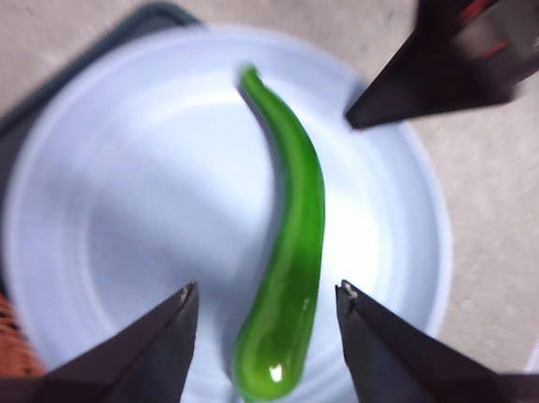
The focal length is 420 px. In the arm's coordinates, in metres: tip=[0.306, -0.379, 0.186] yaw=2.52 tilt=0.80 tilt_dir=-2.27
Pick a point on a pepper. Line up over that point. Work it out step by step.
Pepper: pixel (290, 256)
Going straight down, the gripper lands at: (255, 336)
Error right in the image ≈ 0.017 m
Error up in the image ≈ 0.039 m
Image right, in the arm's axes = (cos(yaw), sin(yaw)) = (cos(2.52), sin(2.52)) = (-0.813, 0.582)
Image up, in the arm's axes = (-sin(yaw), cos(yaw)) = (-0.582, -0.813)
Move = error right × image right + error up × image up = 0.017 × (-0.813, 0.582) + 0.039 × (-0.582, -0.813) = (-0.037, -0.022) m
Target = tip + move = (0.306, -0.379) + (-0.037, -0.022) = (0.269, -0.401) m
Length of the move = √((-0.037)² + (-0.022)²) = 0.043 m
Lined up to begin with (within 0.02 m)? 0.043 ≥ 0.02, so no
